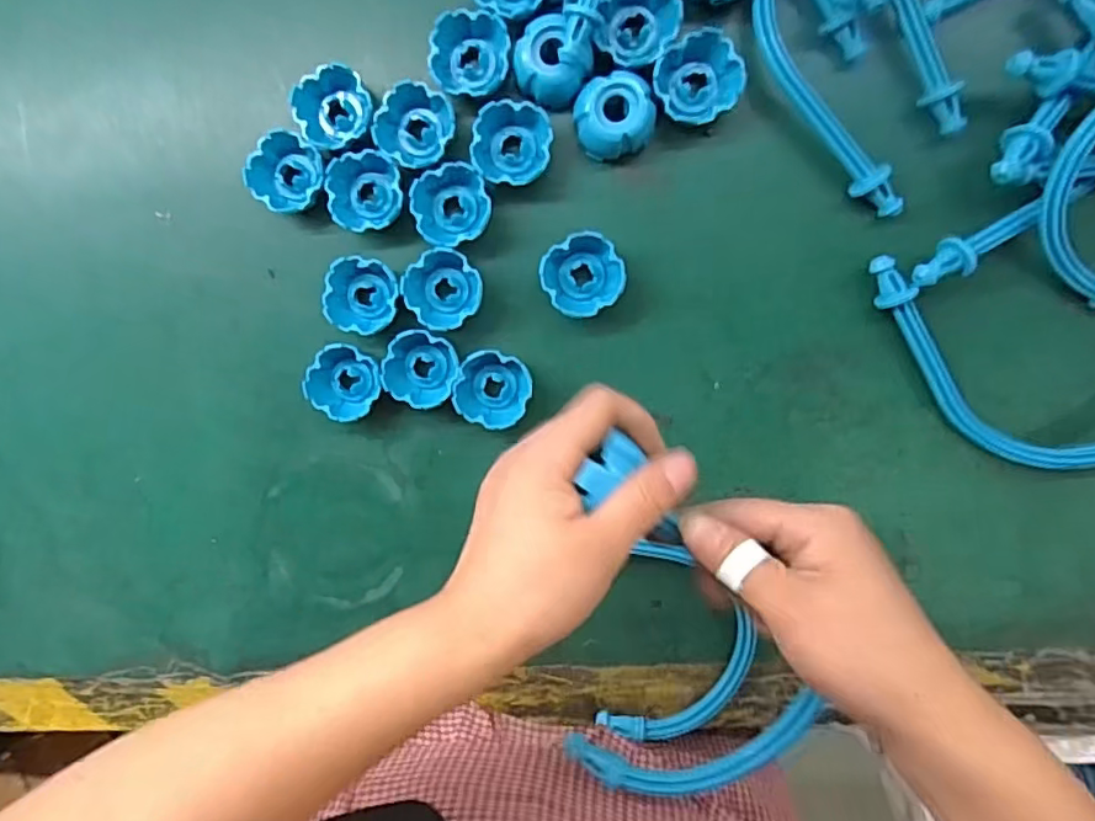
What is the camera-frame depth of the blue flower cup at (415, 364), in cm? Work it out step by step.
Opposite edges: (419, 329), (419, 409)
Real span across the view ~ 5.2 cm
Apparent span = 409 - 329 = 80 px
Focal length ~ 700 px
Depth = focal length * real span / apparent span = 700 * 5.2 / 80 = 45.5 cm
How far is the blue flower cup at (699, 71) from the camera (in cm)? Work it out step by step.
Opposite edges: (699, 28), (699, 125)
Real span across the view ~ 5.7 cm
Apparent span = 125 - 28 = 97 px
Depth = focal length * real span / apparent span = 700 * 5.7 / 97 = 41.1 cm
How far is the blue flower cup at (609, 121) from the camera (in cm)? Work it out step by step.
Opposite edges: (615, 70), (615, 160)
Real span across the view ~ 5.3 cm
Apparent span = 160 - 70 = 90 px
Depth = focal length * real span / apparent span = 700 * 5.3 / 90 = 41.2 cm
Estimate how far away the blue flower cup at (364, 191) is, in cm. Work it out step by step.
Opposite edges: (364, 149), (364, 232)
Real span across the view ~ 5.3 cm
Apparent span = 232 - 149 = 83 px
Depth = focal length * real span / apparent span = 700 * 5.3 / 83 = 44.7 cm
